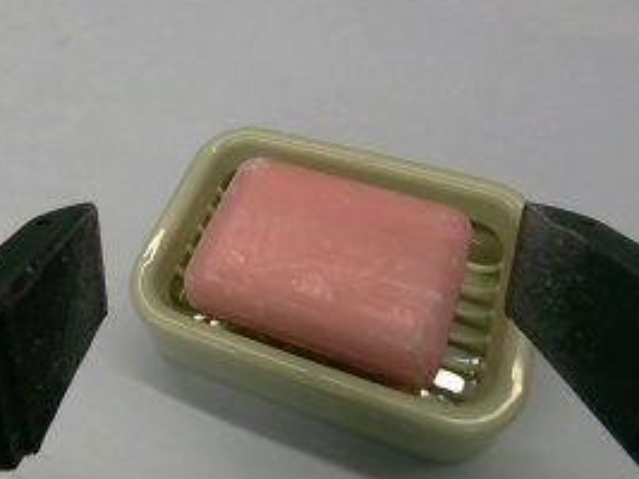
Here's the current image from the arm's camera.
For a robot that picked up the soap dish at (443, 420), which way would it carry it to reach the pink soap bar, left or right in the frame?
left
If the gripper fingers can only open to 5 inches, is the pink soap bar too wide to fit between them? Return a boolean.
false
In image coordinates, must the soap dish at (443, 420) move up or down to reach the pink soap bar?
up
